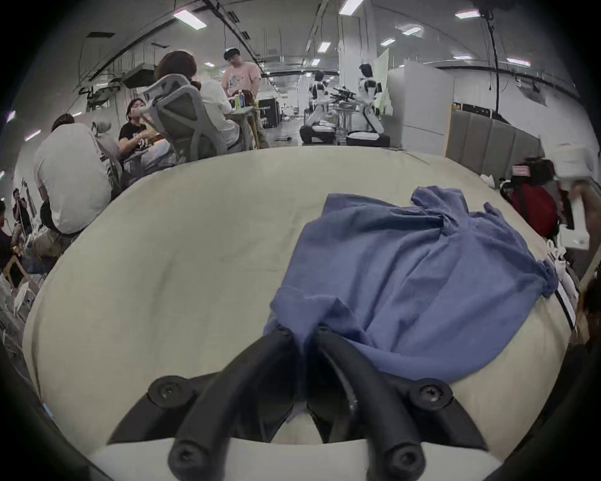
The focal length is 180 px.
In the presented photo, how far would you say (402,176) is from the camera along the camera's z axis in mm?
503

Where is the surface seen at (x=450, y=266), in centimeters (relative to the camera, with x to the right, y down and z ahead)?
(21.3, 3.6, 19.8)

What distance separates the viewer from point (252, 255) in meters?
0.250

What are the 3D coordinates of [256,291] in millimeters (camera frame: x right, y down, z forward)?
(-51, 59, 203)

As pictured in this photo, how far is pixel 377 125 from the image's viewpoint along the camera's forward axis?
2433 millimetres

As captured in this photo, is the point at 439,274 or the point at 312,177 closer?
the point at 439,274

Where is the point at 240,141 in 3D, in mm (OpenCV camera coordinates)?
(-430, -717, 1139)

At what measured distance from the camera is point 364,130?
283.7 centimetres

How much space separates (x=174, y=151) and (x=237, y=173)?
0.770m

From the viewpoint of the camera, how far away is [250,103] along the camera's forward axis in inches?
60.83

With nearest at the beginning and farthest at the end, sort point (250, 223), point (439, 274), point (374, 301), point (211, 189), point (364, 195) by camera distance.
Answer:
1. point (374, 301)
2. point (439, 274)
3. point (250, 223)
4. point (364, 195)
5. point (211, 189)

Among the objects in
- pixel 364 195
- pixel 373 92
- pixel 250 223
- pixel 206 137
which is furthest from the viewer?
pixel 373 92

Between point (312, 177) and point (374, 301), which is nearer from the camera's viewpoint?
point (374, 301)

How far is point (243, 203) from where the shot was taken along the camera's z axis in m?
0.375

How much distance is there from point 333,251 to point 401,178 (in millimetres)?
423

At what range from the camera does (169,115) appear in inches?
25.19

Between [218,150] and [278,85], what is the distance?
6.128m

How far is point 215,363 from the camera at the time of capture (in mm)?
134

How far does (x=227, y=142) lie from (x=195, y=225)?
39.23 inches

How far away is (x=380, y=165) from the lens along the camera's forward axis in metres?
0.578

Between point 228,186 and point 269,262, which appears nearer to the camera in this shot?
point 269,262

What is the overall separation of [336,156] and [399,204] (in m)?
0.412

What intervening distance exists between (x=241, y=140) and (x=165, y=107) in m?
0.623
